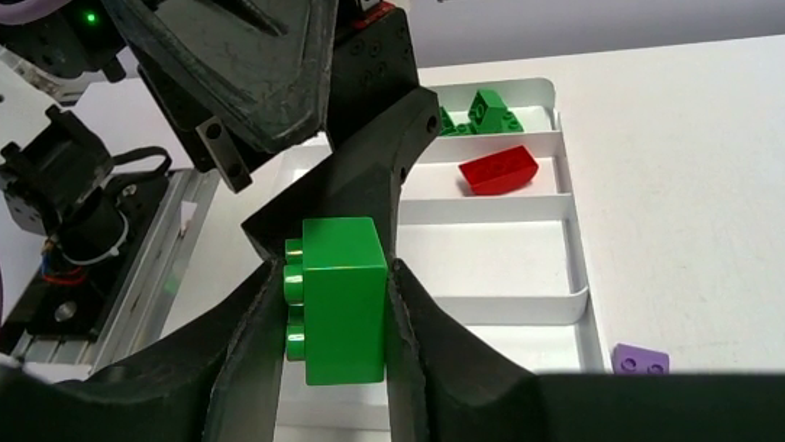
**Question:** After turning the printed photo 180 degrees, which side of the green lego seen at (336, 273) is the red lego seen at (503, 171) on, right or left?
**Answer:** left

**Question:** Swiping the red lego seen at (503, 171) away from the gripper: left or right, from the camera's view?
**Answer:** right

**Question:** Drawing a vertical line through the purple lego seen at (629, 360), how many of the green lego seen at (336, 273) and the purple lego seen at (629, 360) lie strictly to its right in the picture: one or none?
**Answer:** none

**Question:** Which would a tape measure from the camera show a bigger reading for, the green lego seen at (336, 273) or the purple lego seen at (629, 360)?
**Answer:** the purple lego

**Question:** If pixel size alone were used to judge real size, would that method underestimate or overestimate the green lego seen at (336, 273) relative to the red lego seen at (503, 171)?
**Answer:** overestimate

